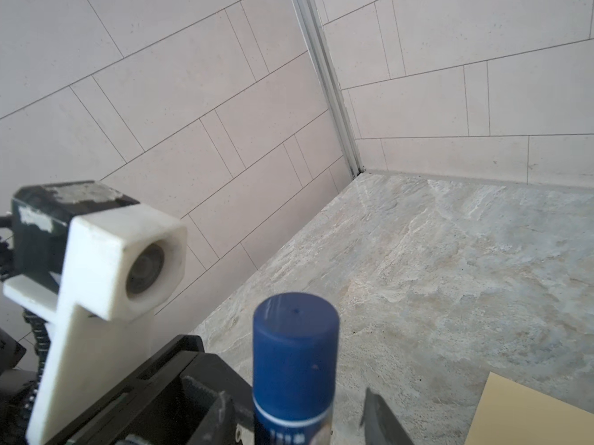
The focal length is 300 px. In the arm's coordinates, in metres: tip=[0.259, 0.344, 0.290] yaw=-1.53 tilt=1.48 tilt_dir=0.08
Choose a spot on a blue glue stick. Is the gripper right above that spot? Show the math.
Blue glue stick: at (289, 435)
Spot straight below the gripper: (295, 414)
Error right in the image ≈ 0.002 m
Error up in the image ≈ -0.010 m
Image right, in the arm's axes = (cos(yaw), sin(yaw)) = (cos(-1.53), sin(-1.53)) = (0.041, -0.999)
Image up, in the arm's axes = (-sin(yaw), cos(yaw)) = (0.999, 0.041)
Move = error right * image right + error up * image up = 0.002 * (0.041, -0.999) + (-0.010) * (0.999, 0.041) = (-0.010, -0.002) m
New position = tip + move = (0.259, 0.344) + (-0.010, -0.002) = (0.249, 0.342) m
Length of the move = sqrt((-0.010)^2 + (-0.002)^2) = 0.010 m
Lined up (within 0.02 m)? 0.010 < 0.02, so yes
